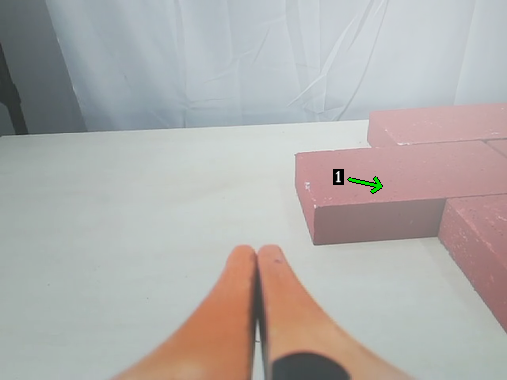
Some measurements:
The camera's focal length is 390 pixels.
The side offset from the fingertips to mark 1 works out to 13.3 cm to the right.
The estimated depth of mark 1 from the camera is 41.0 cm.
